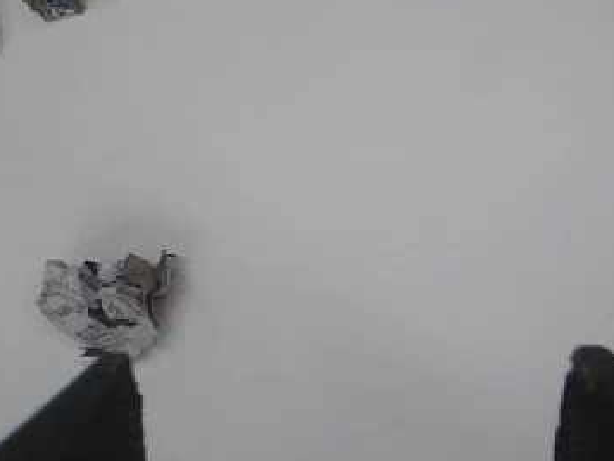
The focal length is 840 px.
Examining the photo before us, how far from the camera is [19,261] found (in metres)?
0.350

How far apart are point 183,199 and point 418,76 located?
4.35 inches

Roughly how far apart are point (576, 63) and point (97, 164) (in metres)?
0.205

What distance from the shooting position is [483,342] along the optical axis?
1.095 ft

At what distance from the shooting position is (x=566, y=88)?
1.146 ft

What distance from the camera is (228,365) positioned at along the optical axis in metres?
0.338

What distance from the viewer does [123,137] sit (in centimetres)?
35.7

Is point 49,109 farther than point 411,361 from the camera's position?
Yes

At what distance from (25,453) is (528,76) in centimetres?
30.0

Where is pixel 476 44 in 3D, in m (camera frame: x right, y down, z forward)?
(0.072, -0.079, 0.355)

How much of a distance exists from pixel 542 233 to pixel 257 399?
0.131m

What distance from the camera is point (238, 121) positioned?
0.355 m

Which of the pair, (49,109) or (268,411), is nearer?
(268,411)

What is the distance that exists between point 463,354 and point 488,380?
0.014 meters

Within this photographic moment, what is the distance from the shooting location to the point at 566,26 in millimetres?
354

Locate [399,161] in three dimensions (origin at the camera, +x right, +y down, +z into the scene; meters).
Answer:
(0.038, -0.029, 0.348)

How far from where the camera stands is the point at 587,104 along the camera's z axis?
0.348 meters

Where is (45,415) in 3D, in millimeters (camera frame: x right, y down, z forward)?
(-30, 21, 101)

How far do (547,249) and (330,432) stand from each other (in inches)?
4.44

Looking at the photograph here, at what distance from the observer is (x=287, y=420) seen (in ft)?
1.093
